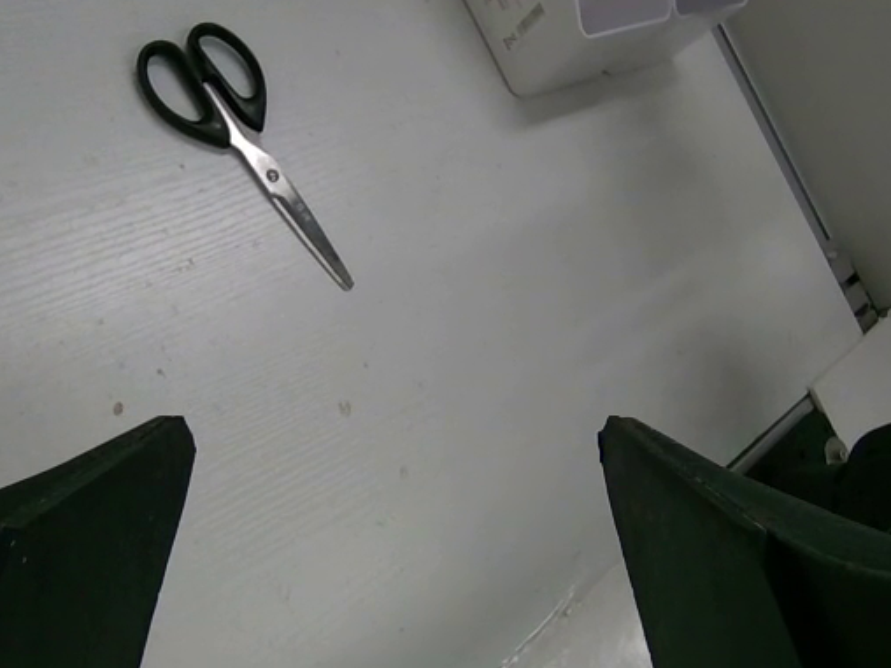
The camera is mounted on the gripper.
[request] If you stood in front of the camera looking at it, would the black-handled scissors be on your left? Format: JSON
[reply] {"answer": "no"}
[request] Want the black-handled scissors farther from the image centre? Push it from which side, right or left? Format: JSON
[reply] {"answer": "right"}
